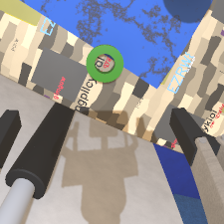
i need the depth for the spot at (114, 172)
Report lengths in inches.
26.6 inches.
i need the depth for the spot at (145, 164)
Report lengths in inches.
31.8 inches.
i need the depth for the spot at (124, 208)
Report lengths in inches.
21.3 inches.
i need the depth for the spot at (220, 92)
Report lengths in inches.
14.9 inches.
